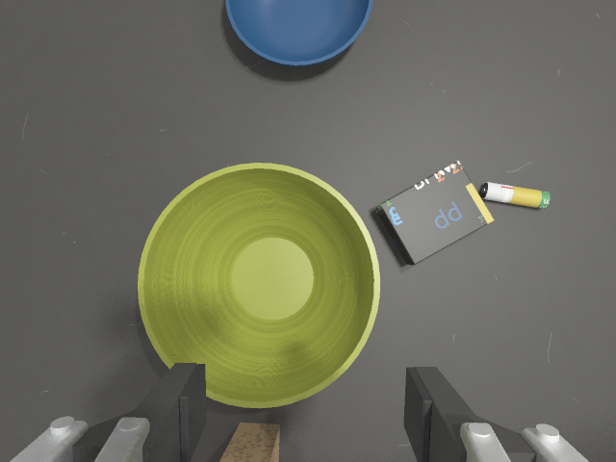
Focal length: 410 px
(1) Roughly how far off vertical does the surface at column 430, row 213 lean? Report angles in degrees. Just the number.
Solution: 90
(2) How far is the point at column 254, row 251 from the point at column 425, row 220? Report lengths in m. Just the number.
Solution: 0.140
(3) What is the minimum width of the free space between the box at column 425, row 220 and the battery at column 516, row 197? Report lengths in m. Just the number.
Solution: 0.010
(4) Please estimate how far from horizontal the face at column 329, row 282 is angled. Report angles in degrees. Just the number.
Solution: 49
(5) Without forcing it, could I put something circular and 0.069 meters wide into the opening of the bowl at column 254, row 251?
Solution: yes
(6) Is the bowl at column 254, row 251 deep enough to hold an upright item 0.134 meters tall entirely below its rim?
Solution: no
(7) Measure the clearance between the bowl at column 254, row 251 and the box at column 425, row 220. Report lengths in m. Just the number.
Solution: 0.038
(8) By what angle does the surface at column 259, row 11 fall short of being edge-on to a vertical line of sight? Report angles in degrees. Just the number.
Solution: 59
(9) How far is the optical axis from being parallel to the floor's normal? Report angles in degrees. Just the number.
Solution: 5
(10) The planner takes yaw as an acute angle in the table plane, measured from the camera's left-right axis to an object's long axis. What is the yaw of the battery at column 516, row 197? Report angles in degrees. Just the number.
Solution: 10
